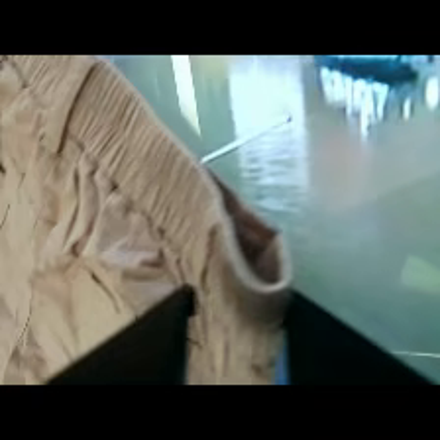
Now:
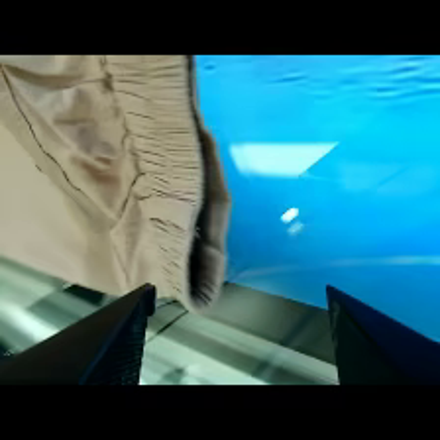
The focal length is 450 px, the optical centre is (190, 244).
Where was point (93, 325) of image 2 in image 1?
on the gripper
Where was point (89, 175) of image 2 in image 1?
out of view
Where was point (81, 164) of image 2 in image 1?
out of view
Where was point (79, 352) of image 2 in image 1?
on the gripper
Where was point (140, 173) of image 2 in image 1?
out of view
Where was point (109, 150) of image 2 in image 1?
out of view
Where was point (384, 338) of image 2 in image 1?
on the gripper
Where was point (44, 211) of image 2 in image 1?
out of view
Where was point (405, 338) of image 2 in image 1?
on the gripper
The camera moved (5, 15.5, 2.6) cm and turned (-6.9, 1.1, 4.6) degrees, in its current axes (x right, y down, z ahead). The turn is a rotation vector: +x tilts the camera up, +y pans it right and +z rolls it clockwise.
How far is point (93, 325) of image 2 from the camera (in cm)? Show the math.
In image 1: it moves with the camera, so can't triangulate
Depth by eye: about 13.1 cm
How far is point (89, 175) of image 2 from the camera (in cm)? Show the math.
In image 1: out of view, so can't triangulate
Depth by eye: about 22.2 cm
